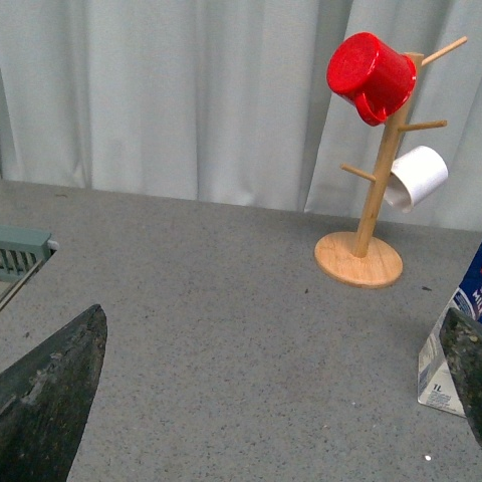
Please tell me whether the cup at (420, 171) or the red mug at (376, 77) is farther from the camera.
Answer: The cup.
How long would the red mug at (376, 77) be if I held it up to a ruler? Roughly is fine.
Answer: About 9 cm.
